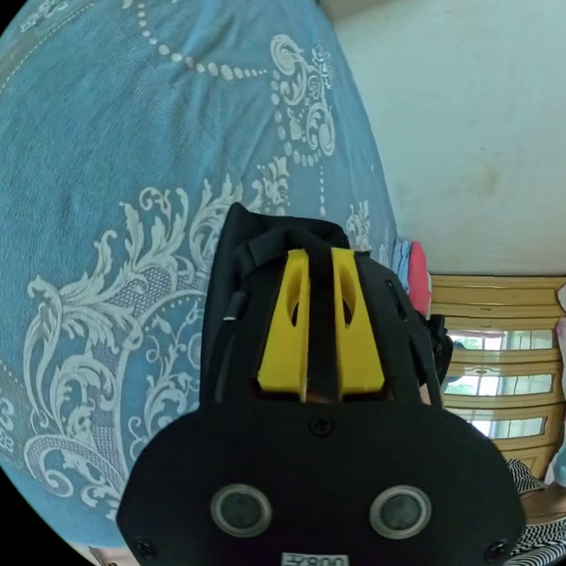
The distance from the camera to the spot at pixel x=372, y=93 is 48 cm.
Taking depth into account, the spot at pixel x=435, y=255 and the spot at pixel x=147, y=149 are 181 cm apart.
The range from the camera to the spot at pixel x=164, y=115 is 14 cm.
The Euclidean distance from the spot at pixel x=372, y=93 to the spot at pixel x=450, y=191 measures 62 cm.
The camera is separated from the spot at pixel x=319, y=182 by 37 cm.
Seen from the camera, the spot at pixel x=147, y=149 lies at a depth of 14 cm.
